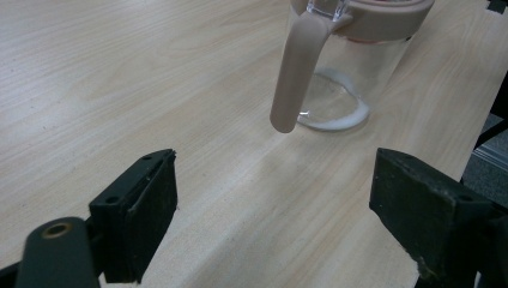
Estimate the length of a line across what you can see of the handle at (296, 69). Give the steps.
Physical span ≈ 6.5 cm
Edges: (270, 118), (325, 16)
Span in pixels = √((325 - 270)² + (118 - 16)²) = 116 px
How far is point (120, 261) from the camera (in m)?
0.065
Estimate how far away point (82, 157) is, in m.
0.170
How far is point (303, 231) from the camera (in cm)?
15.3
